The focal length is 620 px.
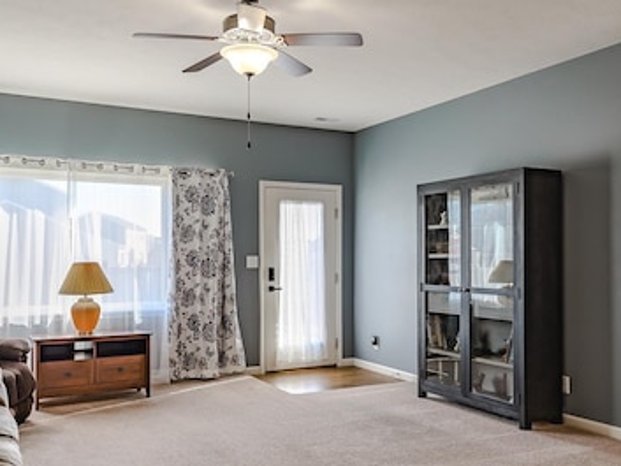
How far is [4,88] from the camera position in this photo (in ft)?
17.3

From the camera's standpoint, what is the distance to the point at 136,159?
5.93 m

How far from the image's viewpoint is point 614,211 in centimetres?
430

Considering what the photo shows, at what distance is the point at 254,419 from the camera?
457cm

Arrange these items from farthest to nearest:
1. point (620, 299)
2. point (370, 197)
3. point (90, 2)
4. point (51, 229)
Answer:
point (370, 197), point (51, 229), point (620, 299), point (90, 2)

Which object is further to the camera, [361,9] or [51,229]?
[51,229]

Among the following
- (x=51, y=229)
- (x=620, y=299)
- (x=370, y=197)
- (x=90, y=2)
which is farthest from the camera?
(x=370, y=197)

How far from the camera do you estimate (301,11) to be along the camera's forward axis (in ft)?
12.0

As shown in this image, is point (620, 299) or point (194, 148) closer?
point (620, 299)

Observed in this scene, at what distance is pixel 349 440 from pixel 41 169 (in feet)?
11.7

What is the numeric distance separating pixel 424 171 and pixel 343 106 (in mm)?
997

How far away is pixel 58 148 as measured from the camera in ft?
18.3

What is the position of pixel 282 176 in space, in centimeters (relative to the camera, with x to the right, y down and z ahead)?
(-31, -60, 672)

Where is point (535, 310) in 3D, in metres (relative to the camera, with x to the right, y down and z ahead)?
(1.62, 0.56, 4.52)

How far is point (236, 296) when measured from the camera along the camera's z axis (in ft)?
21.0

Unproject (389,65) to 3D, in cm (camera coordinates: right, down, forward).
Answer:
(58, -124, 472)

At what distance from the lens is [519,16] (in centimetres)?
380

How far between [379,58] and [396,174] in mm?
2051

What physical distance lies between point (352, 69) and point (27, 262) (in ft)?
10.6

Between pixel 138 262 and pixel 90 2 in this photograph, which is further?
pixel 138 262

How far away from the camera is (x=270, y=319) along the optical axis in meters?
6.57

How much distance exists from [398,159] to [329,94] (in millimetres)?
1269

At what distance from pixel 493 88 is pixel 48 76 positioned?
3631 mm
